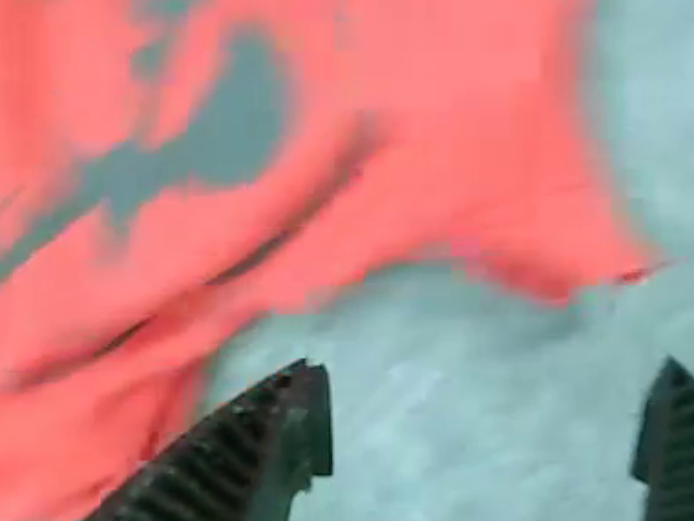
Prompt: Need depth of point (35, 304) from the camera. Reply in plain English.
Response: The z-distance from the camera to point (35, 304) is 0.226 metres.

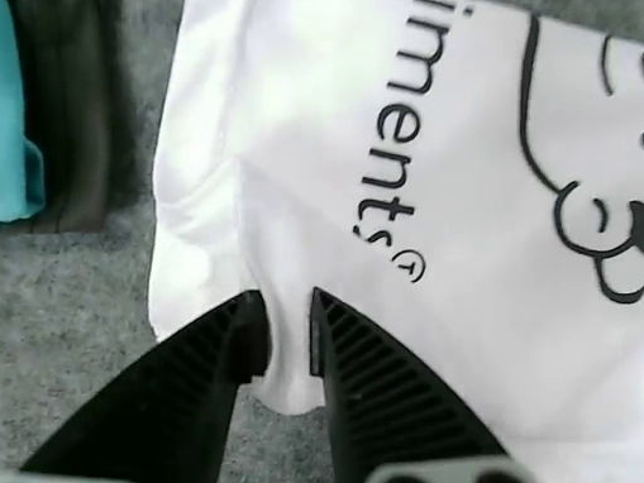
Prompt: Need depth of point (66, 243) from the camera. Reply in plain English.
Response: The z-distance from the camera to point (66, 243) is 0.169 metres.

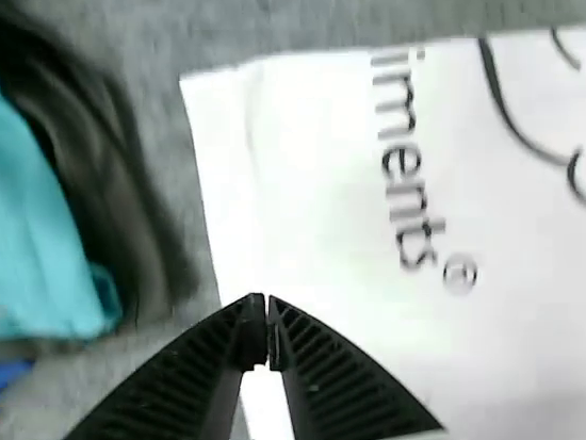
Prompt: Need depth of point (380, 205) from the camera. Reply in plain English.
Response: The z-distance from the camera to point (380, 205) is 0.170 metres.

